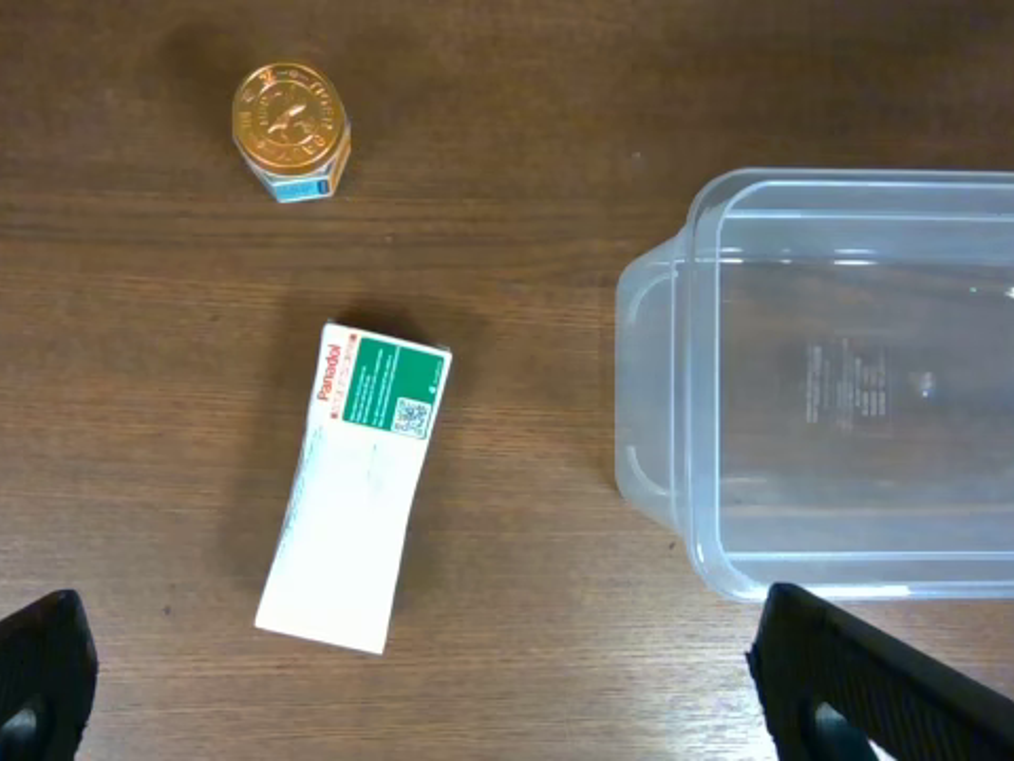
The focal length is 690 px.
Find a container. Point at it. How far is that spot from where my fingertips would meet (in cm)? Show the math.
Where the fingertips would meet: at (425, 625), depth ~ 9.5 cm
Container: at (862, 313), depth ~ 31.5 cm
Ahead = object depth - fingertip depth = 31.5 - 9.5 = 22.0 cm
Right of the fingertips ~ 20.0 cm
Down from the fingertips ~ -6.5 cm
Distance = sqrt(ahead**2 + right**2 + down**2) = sqrt(22.0**2 + 20.0**2 + (-6.5)**2) = 30.4 cm
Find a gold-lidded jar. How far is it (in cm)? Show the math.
Position in the image: (290, 123)
Edges: (291, 64), (291, 201)
Apparent size = 201 - 64 = 137 px
Physical size ~ 5.2 cm
Depth = focal length * physical size / apparent size = 690 * 5.2 / 137 = 26.2 cm
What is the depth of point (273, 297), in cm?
29.3
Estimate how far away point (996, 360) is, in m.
0.320
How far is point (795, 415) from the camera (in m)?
0.311
